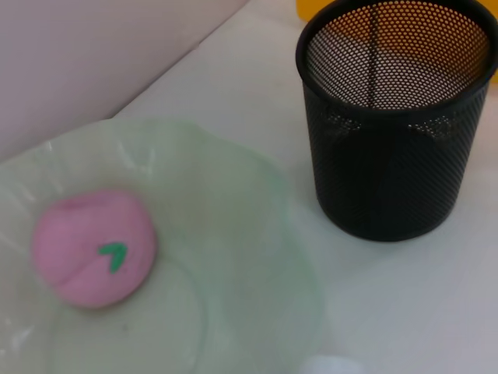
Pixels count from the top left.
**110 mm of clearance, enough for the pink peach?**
yes

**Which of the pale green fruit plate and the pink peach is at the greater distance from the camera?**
the pale green fruit plate

